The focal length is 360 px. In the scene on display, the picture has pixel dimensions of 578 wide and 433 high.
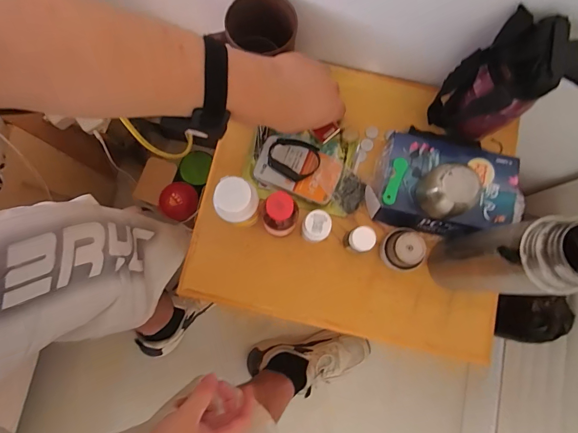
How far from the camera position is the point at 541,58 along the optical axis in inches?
13.77

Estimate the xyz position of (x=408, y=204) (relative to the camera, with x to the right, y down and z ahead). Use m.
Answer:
(0.149, -0.016, 0.454)

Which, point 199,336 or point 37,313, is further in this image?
point 199,336

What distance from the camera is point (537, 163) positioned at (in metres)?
0.704

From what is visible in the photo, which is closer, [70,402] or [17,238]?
[17,238]

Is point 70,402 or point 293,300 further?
point 70,402

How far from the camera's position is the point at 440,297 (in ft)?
1.576

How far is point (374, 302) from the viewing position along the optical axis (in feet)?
1.524

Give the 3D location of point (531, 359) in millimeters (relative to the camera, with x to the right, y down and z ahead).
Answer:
(528, 313, 792)

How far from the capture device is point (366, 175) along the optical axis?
0.489 m

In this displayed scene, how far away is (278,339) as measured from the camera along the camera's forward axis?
939mm

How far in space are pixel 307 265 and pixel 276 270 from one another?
0.042 meters

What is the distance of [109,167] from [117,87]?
0.749m

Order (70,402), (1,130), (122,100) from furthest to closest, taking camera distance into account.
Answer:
(70,402)
(1,130)
(122,100)

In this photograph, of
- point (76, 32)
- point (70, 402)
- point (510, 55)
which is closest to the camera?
point (76, 32)

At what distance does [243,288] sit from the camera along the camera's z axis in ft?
1.549

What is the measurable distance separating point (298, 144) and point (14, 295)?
14.93 inches

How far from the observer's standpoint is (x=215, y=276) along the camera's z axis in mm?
474

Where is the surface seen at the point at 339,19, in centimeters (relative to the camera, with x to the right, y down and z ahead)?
(6.1, -23.9, 44.1)

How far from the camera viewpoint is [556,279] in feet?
0.940

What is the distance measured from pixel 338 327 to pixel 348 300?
0.122 ft

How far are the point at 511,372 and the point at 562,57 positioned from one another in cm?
74.1

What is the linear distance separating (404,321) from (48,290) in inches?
17.28
